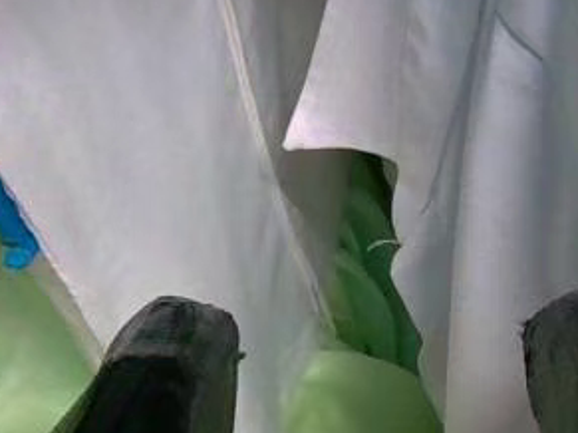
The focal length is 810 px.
Q: Distance of the point at x=116, y=18 from the lens in centimetres?
A: 25.8 cm
Q: Find the depth of the point at x=179, y=372. (Unit: centimetres)
A: 7.6 cm
Q: Pick the farther one: the point at x=175, y=326 or the point at x=0, y=179.
A: the point at x=0, y=179
Q: In this picture, how far from the camera is the point at x=114, y=201 in centimetres?
A: 25.3 cm
Q: What's the length of the vector from the point at x=175, y=326 to the point at x=0, y=179 in centimetres?
A: 12.7 cm
Q: What's the range from the camera to the point at x=163, y=312 in centimetres?
A: 9.3 cm
Q: What's the camera depth reading for the point at x=88, y=324 in centimetres?
A: 23.9 cm
